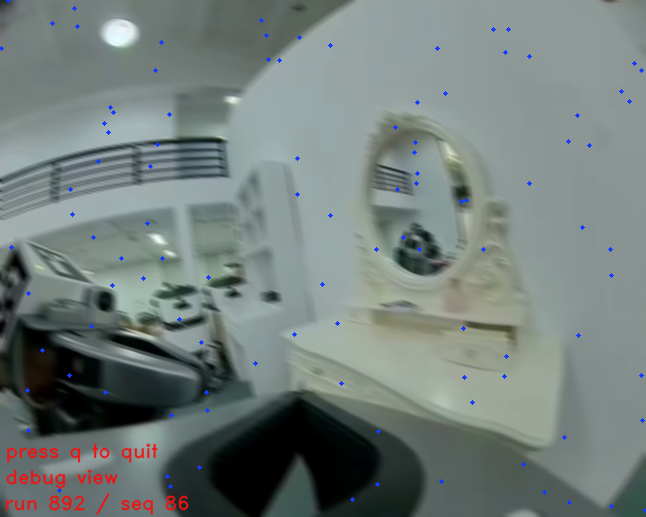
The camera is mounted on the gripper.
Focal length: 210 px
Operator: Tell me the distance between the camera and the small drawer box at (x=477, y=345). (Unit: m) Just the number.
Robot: 0.42
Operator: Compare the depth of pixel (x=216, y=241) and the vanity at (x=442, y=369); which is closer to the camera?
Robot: vanity at (x=442, y=369)
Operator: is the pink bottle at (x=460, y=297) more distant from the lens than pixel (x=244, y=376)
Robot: No
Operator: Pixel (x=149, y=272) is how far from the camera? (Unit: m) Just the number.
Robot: 4.28
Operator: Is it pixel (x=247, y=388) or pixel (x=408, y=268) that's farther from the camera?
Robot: pixel (x=247, y=388)
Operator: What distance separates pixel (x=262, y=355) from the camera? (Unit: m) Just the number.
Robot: 1.39
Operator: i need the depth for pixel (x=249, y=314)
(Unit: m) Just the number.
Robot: 1.54
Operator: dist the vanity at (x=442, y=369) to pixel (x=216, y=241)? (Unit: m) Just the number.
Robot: 4.79
